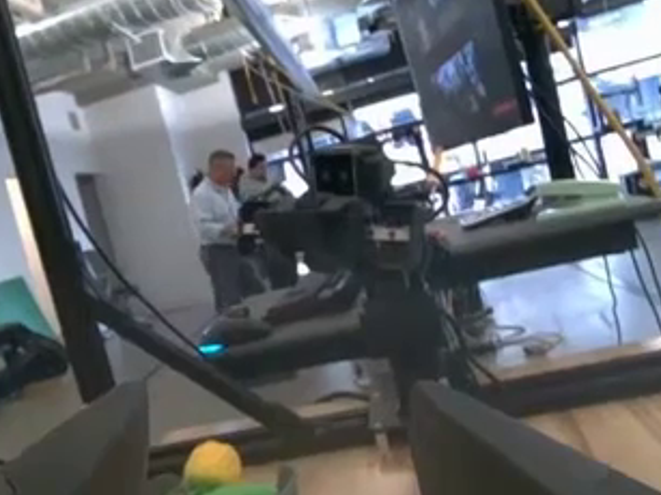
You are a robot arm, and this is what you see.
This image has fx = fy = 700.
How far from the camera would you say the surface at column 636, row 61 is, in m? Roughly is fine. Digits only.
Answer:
5.28
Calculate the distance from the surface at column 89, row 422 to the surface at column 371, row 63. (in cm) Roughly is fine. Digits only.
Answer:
546
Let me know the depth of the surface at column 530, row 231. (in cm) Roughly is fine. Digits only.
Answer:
109
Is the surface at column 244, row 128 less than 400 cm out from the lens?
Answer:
no
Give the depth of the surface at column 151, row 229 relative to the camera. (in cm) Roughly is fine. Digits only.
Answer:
528
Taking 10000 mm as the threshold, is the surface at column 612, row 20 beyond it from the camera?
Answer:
no
